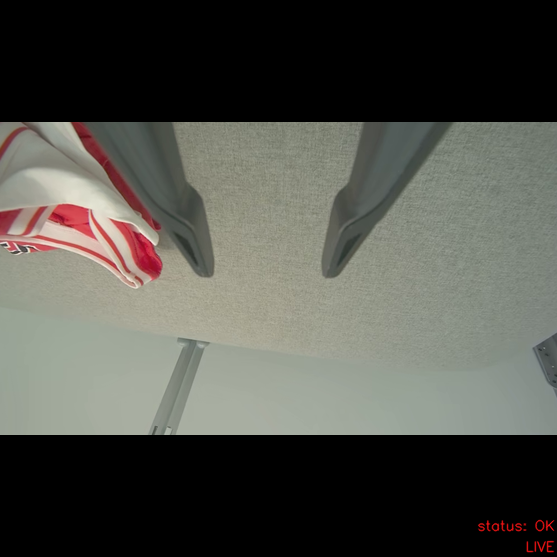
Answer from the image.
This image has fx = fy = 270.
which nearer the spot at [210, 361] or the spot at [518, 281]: The spot at [518, 281]
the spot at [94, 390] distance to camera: 28 inches
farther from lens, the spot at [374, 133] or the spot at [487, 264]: The spot at [487, 264]
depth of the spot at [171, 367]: 29 inches
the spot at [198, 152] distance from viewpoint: 8 inches
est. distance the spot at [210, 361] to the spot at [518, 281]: 28 inches
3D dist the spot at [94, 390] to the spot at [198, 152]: 31 inches
